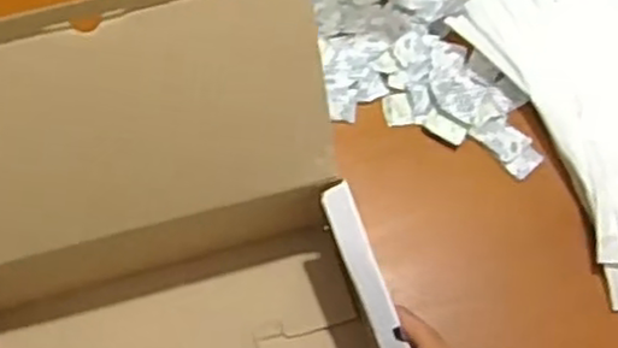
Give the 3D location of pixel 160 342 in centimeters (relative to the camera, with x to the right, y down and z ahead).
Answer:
(-11.4, 13.0, 60.3)

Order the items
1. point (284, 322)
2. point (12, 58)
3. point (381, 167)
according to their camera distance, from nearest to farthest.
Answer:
point (12, 58) → point (284, 322) → point (381, 167)

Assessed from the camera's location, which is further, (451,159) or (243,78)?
(451,159)

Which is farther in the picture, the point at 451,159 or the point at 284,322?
the point at 451,159

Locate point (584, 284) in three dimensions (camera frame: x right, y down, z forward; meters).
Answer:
(0.210, 0.086, 0.634)

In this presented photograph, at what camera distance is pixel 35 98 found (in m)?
0.49

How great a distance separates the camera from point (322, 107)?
529 millimetres

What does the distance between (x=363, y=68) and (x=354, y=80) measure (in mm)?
13

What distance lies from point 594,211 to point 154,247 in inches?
13.53

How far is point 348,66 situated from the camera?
27.57 inches

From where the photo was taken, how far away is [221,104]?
0.52 m

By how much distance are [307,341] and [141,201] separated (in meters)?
0.17

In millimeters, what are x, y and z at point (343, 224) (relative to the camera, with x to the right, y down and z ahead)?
(23, 34, 544)

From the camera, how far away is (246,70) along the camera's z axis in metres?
0.51

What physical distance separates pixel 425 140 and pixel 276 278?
17.3 centimetres

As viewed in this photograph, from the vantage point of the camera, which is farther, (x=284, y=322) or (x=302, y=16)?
(x=284, y=322)

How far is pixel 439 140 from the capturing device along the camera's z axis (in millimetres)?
679

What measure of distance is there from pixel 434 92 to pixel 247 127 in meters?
0.23

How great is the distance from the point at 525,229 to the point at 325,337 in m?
0.18

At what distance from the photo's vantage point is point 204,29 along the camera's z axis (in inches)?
19.77

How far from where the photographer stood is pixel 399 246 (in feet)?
2.12

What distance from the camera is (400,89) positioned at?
0.70m

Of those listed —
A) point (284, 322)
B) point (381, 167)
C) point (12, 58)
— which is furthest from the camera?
point (381, 167)
